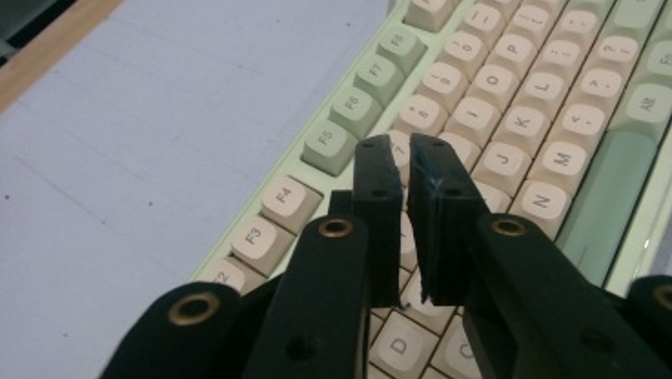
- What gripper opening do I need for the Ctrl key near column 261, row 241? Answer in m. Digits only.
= 0.02
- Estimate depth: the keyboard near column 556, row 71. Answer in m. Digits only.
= 0.16
